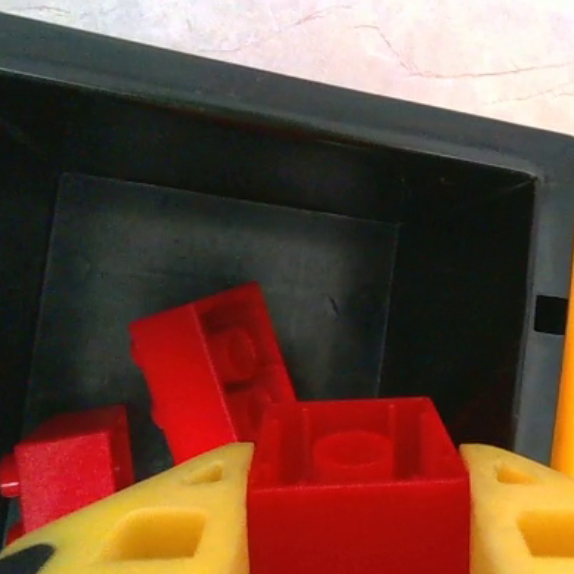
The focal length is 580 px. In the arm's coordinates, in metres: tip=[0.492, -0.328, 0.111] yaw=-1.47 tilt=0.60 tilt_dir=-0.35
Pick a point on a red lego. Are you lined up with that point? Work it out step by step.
Red lego: at (357, 481)
Going straight down, the gripper lands at: (290, 416)
Error right in the image ≈ -0.008 m (as if seen from straight overhead; perspective puts the point's pixel right of the landing spot)
Error up in the image ≈ 0.008 m (as if seen from straight overhead; perspective puts the point's pixel below the landing spot)
Image right, in the arm's axes = (cos(yaw), sin(yaw)) = (cos(-1.47), sin(-1.47)) = (0.101, -0.995)
Image up, in the arm's axes = (-sin(yaw), cos(yaw)) = (0.995, 0.101)
Move = error right * image right + error up * image up = -0.008 * (0.101, -0.995) + 0.008 * (0.995, 0.101) = (0.007, 0.009) m
Goal = tip + move = (0.492, -0.328) + (0.007, 0.009) = (0.499, -0.319) m
Distance to move = sqrt(0.007^2 + 0.009^2) = 0.011 m
Lined up (within 0.02 m)? 0.011 < 0.02, so yes
